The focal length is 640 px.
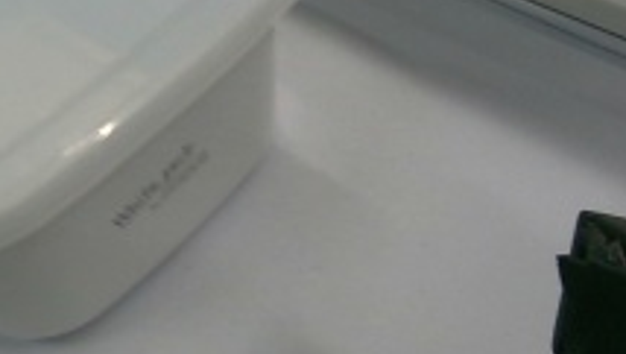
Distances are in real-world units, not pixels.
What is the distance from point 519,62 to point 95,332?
0.15 meters

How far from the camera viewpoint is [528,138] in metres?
0.20

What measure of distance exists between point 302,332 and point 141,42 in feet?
0.27

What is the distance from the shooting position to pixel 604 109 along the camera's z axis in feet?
0.67

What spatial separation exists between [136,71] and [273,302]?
0.07 metres

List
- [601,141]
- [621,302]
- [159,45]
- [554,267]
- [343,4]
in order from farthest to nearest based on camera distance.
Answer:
1. [343,4]
2. [601,141]
3. [554,267]
4. [159,45]
5. [621,302]

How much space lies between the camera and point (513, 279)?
6.81 inches

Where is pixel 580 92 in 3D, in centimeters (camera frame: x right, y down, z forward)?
(7.8, -2.5, 20.8)

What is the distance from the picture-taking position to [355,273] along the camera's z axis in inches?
6.79

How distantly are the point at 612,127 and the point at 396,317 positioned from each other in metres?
0.09

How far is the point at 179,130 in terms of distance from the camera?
0.14 m

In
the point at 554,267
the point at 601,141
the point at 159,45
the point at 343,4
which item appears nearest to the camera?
the point at 159,45

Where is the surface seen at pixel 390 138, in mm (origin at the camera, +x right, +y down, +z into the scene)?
(22, -11, 198)

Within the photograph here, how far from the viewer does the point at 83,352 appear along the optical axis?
15.7cm

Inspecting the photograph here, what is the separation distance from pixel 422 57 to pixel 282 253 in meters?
0.09

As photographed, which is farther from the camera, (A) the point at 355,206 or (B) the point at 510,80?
(B) the point at 510,80

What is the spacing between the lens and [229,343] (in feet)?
0.53

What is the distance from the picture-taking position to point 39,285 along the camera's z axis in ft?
0.44

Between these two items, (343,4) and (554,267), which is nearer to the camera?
(554,267)

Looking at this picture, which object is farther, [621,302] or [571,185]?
[571,185]

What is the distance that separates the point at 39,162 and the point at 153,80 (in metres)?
0.03

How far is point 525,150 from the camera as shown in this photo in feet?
0.64

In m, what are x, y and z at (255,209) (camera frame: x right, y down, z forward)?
(-0.017, 0.009, 0.183)
